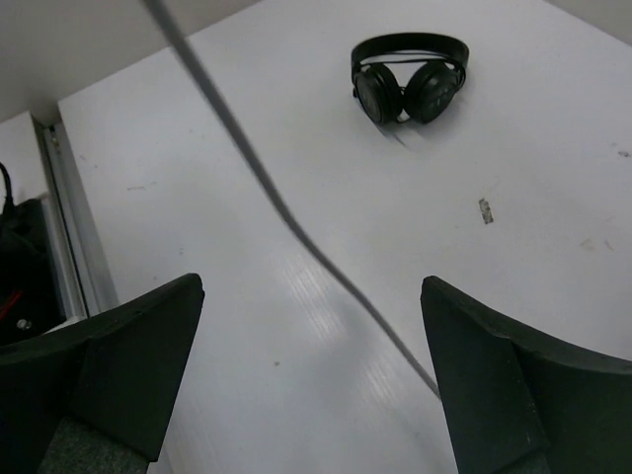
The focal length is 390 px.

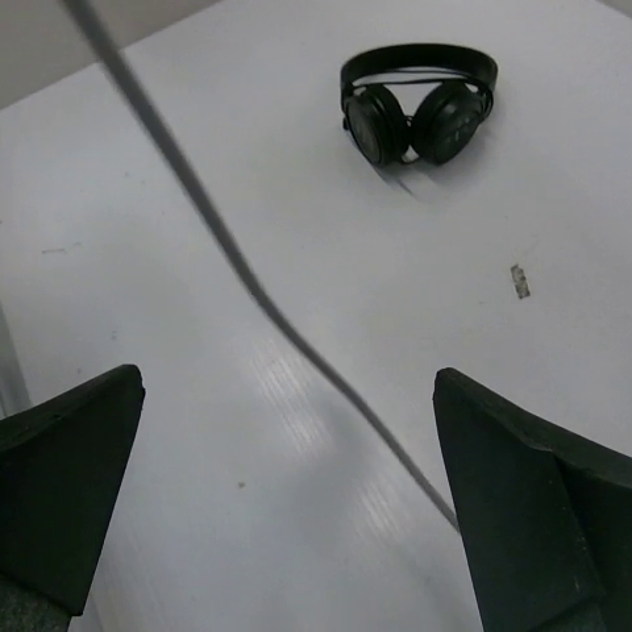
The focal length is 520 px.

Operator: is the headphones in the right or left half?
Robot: right
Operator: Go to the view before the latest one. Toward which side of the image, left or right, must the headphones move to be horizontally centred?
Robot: left
